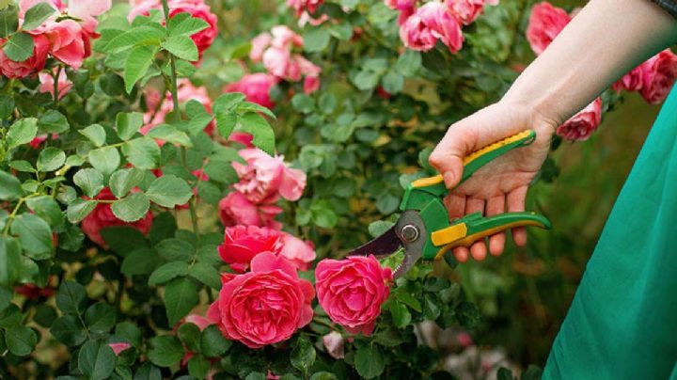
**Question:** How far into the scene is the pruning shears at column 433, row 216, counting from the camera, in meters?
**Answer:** 1.066 m

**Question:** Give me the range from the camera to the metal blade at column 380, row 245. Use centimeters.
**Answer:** 109.5 cm

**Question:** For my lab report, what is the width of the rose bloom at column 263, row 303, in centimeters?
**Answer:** 8.9 cm

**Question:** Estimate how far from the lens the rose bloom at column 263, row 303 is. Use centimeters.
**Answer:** 107.4 cm

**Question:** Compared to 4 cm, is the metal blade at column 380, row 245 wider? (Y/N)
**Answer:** N

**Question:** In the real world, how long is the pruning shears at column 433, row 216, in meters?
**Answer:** 0.193 m

